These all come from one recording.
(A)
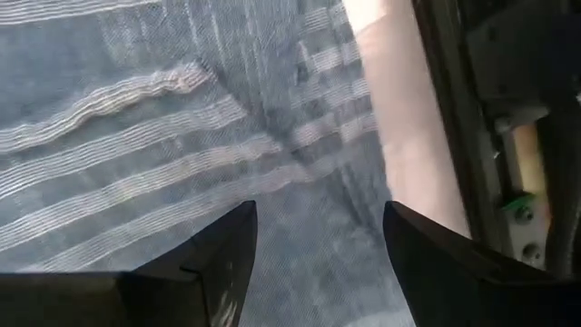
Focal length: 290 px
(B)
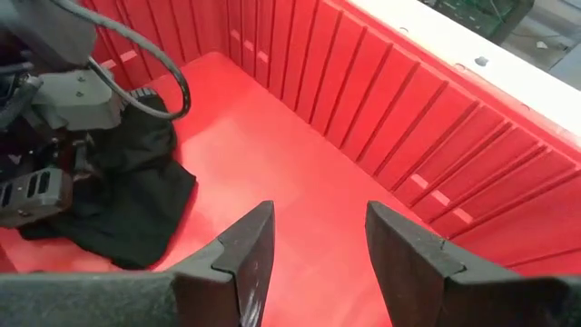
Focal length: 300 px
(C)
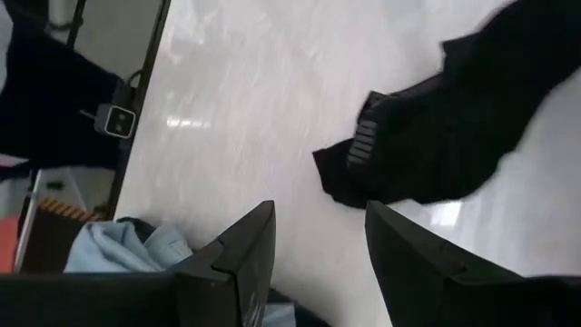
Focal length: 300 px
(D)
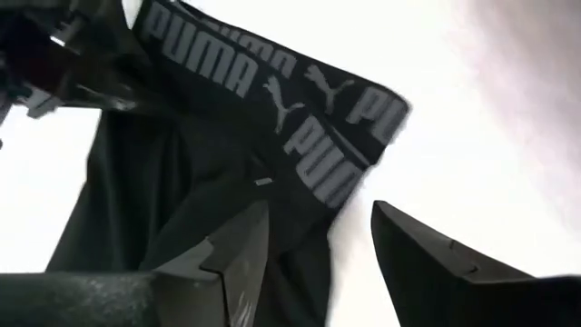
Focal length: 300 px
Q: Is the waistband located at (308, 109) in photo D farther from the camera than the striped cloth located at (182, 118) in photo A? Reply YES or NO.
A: YES
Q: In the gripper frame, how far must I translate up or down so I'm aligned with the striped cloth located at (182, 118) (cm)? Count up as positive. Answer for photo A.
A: +3.4
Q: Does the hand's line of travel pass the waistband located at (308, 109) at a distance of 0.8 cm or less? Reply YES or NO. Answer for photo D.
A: NO
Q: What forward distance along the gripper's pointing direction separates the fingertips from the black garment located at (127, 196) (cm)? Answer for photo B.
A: 21.2
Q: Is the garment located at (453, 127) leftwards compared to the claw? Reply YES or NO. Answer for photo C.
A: NO
